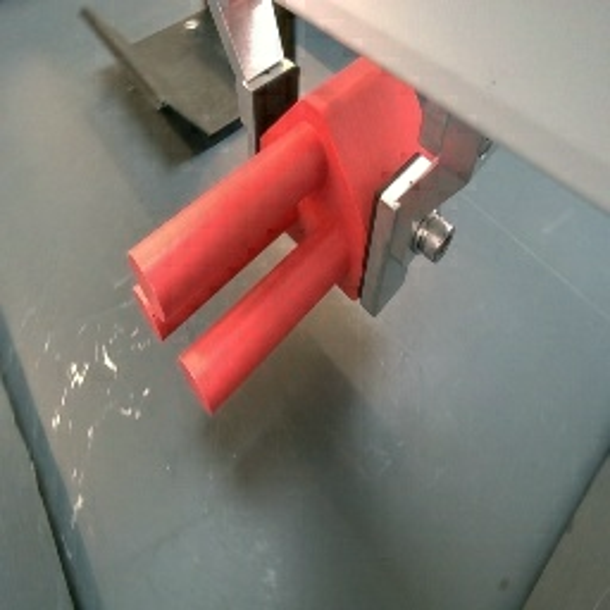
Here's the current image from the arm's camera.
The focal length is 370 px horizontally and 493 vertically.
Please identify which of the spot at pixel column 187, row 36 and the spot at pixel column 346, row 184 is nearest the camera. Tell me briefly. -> The spot at pixel column 346, row 184.
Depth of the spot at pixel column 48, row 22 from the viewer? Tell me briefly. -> Roughly 0.334 m.
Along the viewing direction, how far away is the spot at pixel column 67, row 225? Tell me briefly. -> Approximately 0.225 m.
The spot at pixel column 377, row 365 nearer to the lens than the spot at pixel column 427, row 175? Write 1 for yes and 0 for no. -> 0
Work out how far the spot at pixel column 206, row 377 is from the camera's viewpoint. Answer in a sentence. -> That's 0.112 m.
